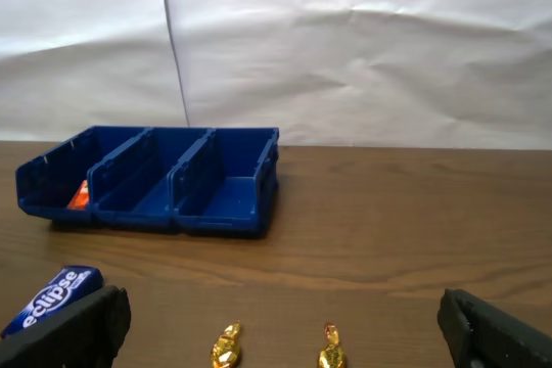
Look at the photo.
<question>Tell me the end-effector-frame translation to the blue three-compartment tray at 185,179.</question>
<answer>Left: 12.2 centimetres / down: 10.0 centimetres / forward: 26.7 centimetres</answer>
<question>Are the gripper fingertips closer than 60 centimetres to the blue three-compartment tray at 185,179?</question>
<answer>Yes</answer>
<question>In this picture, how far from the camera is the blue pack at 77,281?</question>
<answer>30.2 centimetres</answer>
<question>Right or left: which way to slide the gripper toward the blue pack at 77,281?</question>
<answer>Left</answer>
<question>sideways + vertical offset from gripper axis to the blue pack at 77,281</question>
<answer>Left: 19.4 centimetres / down: 14.5 centimetres</answer>
